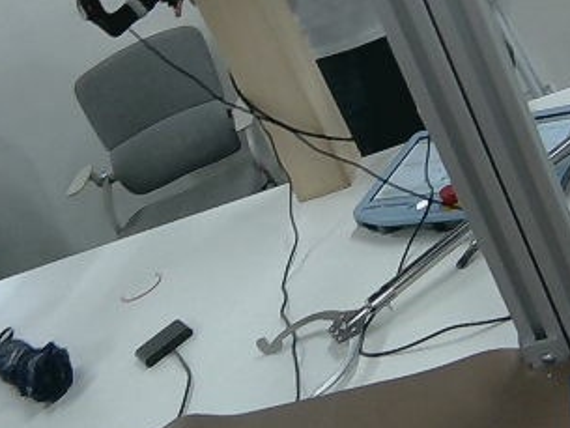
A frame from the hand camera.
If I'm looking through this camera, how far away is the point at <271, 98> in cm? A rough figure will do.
129cm.
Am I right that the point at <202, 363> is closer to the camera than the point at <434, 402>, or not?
Nope.
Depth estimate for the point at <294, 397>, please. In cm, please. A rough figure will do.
95cm.
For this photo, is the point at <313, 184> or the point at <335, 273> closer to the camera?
The point at <335, 273>.
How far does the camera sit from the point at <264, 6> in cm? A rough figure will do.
123cm.
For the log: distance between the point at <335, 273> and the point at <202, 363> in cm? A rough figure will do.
20cm.
